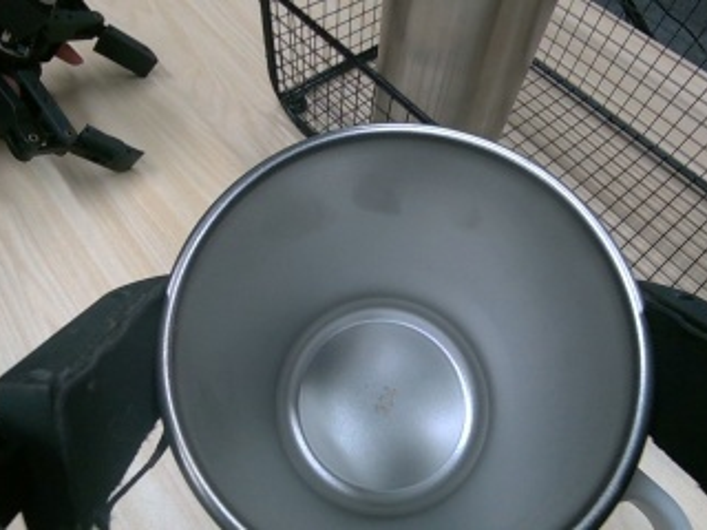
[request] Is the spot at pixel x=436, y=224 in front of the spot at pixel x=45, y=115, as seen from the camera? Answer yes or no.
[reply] Yes
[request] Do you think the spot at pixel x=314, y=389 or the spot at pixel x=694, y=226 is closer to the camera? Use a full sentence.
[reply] Weighing the spot at pixel x=314, y=389 against the spot at pixel x=694, y=226 for camera distance, the nearer is the spot at pixel x=314, y=389.
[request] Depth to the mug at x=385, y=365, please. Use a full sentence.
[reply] The mug at x=385, y=365 has a depth from the camera of 111 millimeters.
